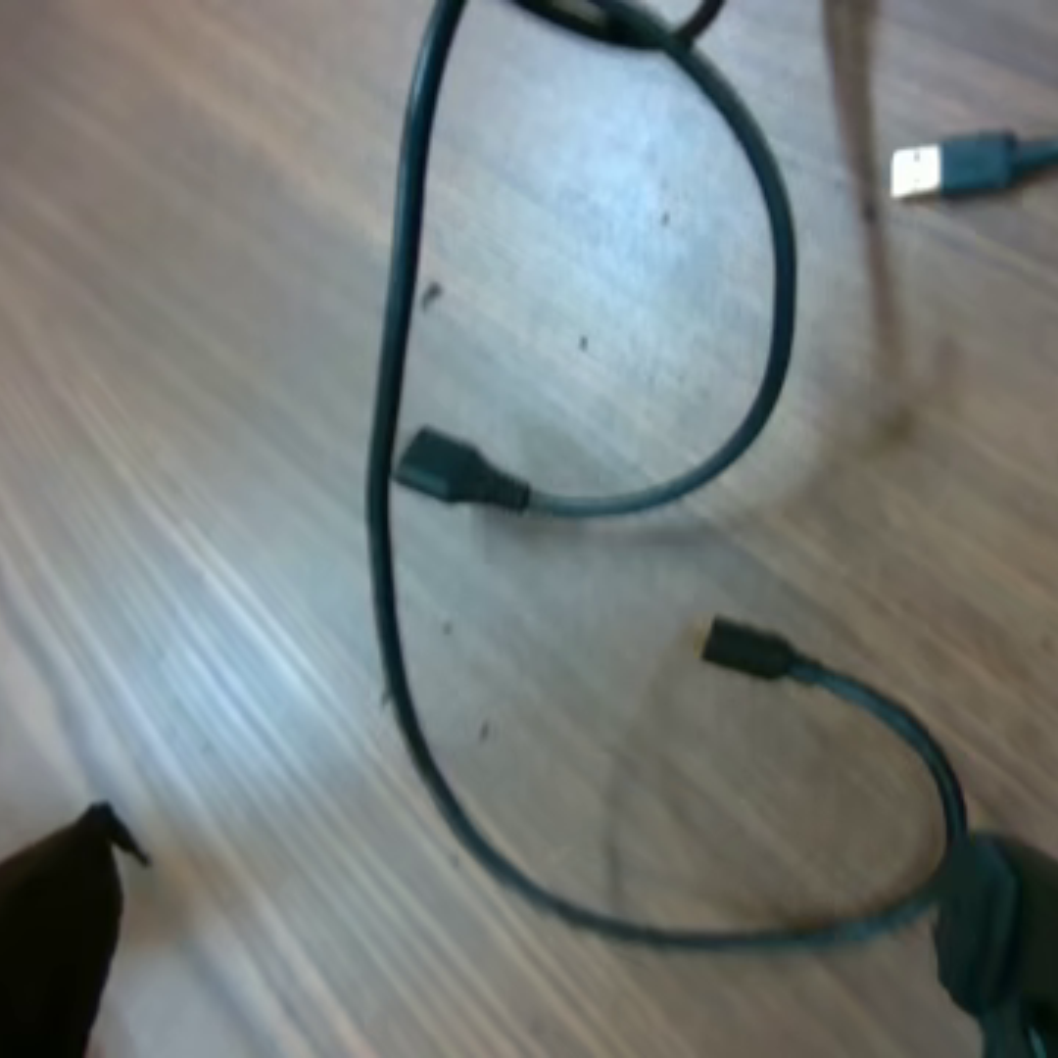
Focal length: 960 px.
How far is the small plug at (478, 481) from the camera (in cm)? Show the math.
Physical span ~ 5.0 cm
Edge pixels: (402, 451), (528, 501)
Apparent span = sqrt((528 - 402)**2 + (501 - 451)**2) = 136 px
Depth = focal length * physical span / apparent span = 960 * 5.0 / 136 = 35.3 cm
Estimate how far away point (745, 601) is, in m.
0.288
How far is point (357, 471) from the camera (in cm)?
35.9
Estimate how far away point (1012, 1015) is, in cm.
8.4
